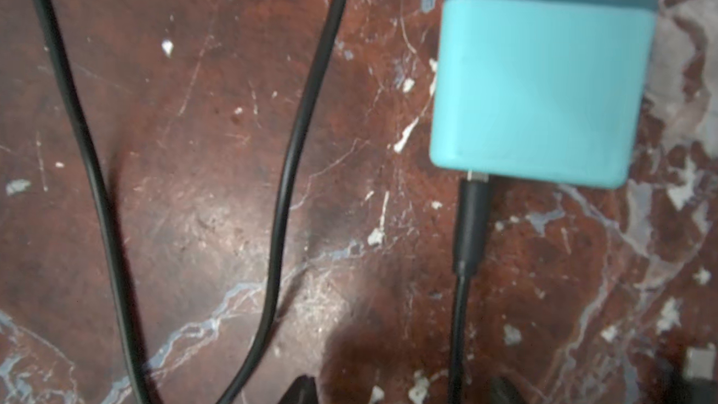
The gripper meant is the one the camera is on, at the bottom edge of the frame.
Q1. You're looking through the wrist camera. How would you move to aim straight at the teal plug adapter @ 548,20 (mm)? A rough figure will do.
A1. right 30, then up 82

